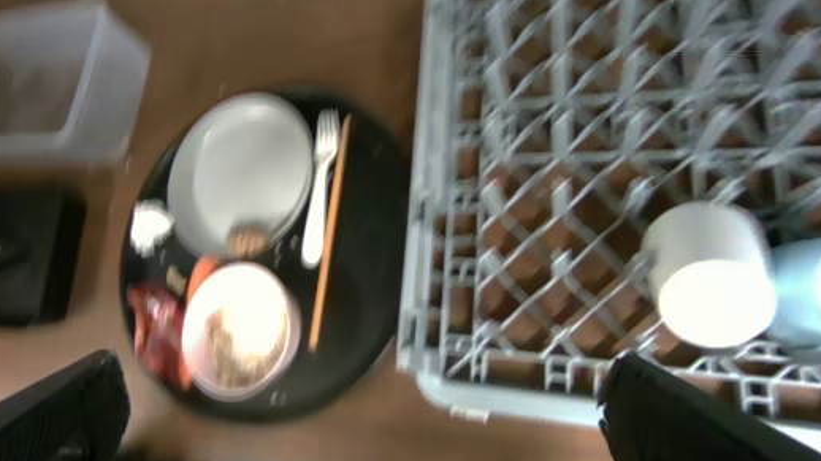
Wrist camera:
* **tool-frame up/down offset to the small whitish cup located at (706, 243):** 90 millimeters down
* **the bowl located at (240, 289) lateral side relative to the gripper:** Left
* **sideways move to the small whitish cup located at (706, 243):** 212 millimeters to the right
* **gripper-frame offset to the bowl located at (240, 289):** 129 millimeters to the left, 234 millimeters down and 360 millimeters forward
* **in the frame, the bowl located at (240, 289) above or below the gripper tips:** Above
